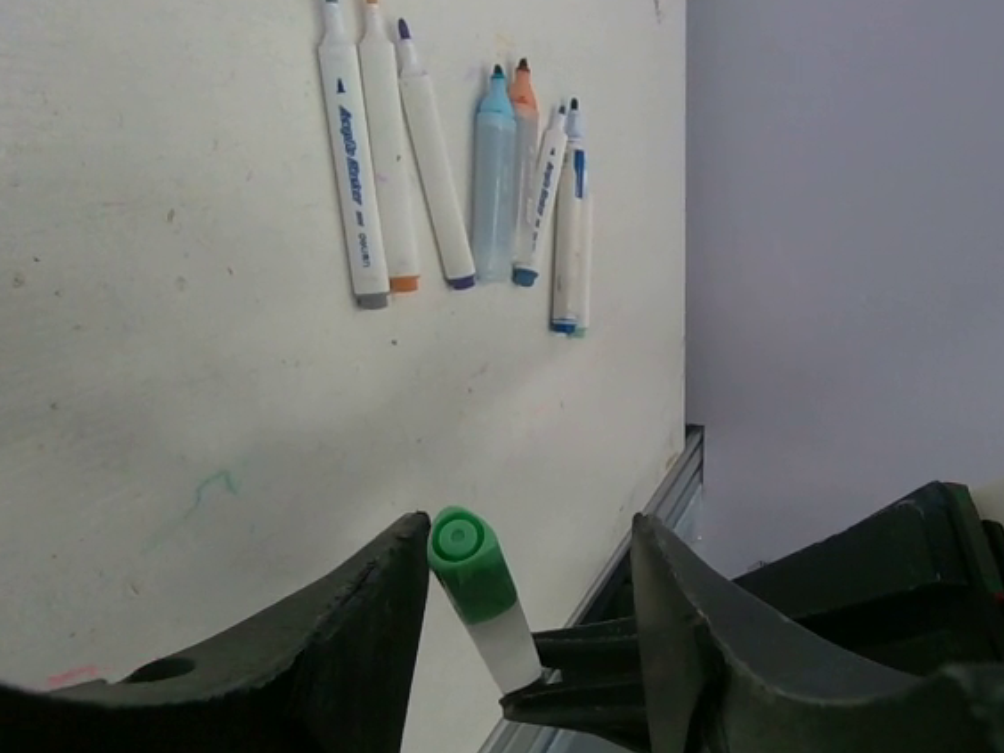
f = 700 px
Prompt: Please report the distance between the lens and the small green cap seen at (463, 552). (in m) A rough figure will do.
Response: The depth is 0.12 metres.

